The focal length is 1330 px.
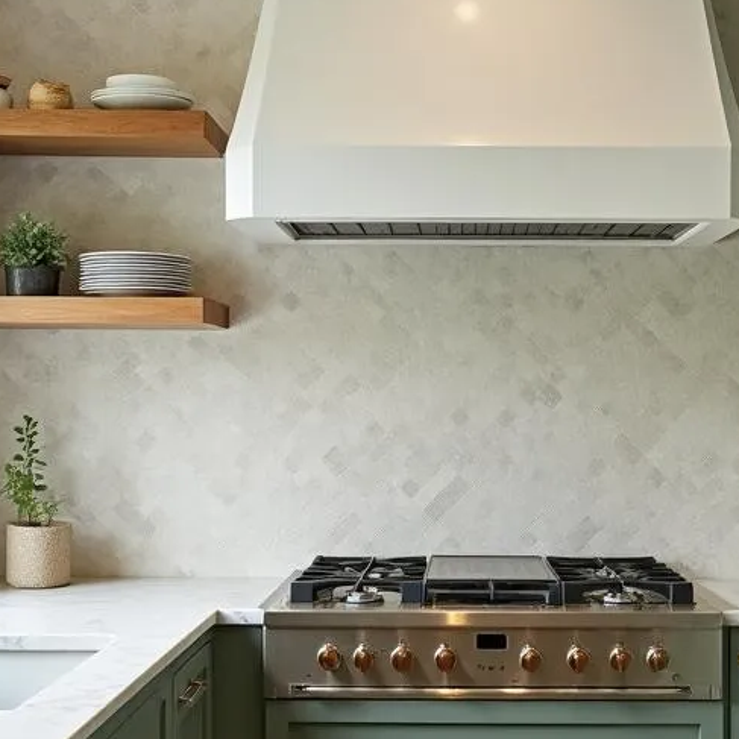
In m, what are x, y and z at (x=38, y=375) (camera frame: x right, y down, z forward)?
(-0.79, 0.02, 3.29)

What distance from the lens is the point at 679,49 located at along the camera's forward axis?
2781 millimetres

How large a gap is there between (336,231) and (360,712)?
1.06 metres

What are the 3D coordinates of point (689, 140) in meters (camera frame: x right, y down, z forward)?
(0.65, -0.47, 2.68)

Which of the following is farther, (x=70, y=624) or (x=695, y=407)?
(x=695, y=407)

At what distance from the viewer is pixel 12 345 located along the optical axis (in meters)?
3.29

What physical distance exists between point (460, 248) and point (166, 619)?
3.83 ft

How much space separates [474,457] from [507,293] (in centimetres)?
40

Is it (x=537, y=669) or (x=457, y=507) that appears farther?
(x=457, y=507)

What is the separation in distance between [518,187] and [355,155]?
0.33 meters

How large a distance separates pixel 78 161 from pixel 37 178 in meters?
0.11

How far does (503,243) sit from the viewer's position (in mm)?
3170

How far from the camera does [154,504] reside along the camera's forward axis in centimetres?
327

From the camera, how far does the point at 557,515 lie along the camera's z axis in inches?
126

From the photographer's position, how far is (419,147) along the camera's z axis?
271cm

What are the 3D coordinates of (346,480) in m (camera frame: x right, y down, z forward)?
(-0.05, 0.27, 3.23)

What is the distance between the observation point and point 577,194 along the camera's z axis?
2685mm

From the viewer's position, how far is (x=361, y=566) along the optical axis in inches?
119

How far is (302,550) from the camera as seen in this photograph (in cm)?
324

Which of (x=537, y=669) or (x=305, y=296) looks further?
(x=305, y=296)

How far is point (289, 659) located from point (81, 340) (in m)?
1.04
